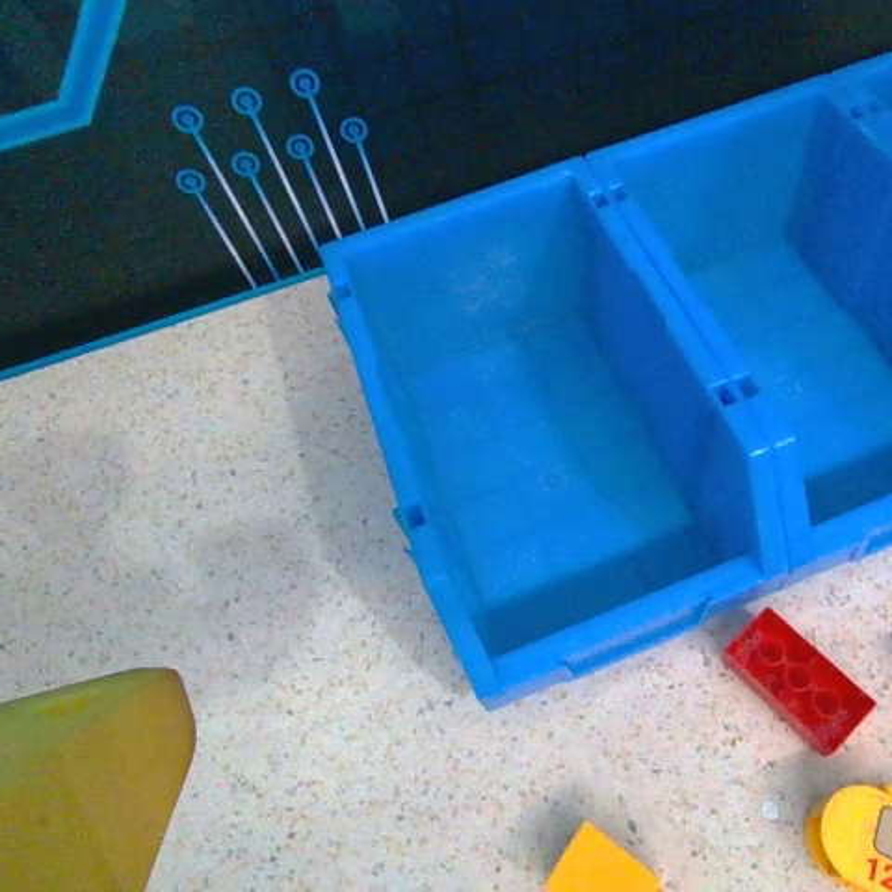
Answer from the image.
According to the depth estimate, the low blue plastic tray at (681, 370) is 34 centimeters from the camera.
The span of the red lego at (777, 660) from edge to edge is 3 centimeters.
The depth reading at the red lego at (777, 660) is 35 centimeters.
